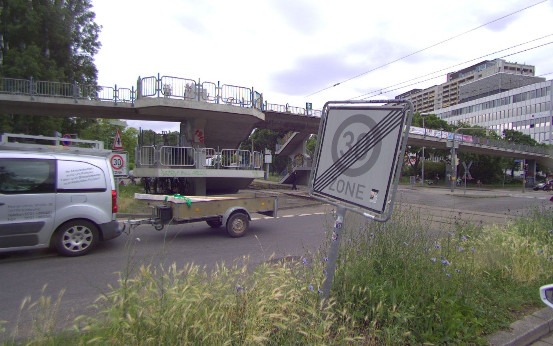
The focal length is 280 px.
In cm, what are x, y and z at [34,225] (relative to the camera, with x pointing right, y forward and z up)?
(-387, 449, -76)

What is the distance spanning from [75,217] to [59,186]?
57 centimetres

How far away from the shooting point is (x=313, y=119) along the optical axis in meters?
25.4

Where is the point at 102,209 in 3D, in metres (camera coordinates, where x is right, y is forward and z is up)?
(-3.14, 5.04, -0.59)

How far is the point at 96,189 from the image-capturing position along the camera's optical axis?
5.02 meters

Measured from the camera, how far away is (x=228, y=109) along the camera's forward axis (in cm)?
1304

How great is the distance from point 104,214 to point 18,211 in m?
1.14

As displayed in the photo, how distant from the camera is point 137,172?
1213cm

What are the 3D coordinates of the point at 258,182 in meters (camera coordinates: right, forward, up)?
(-2.51, 35.40, -0.89)

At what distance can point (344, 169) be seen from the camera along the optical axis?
97.7 inches

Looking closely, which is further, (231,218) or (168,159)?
(168,159)

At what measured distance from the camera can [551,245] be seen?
4.82 m

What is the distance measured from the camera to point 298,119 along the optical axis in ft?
80.8

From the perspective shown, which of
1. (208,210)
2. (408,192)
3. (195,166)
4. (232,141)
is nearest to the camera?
(208,210)

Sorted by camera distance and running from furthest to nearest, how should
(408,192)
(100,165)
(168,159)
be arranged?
(408,192)
(168,159)
(100,165)

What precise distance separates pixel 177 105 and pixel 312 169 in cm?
1085

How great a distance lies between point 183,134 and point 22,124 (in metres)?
31.9

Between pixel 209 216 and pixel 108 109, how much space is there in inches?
679

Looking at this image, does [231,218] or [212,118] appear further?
[212,118]

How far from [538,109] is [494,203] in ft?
285

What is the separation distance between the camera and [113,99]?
18.6 meters

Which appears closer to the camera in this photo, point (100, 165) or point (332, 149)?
point (332, 149)

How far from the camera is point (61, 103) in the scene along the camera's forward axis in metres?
18.2
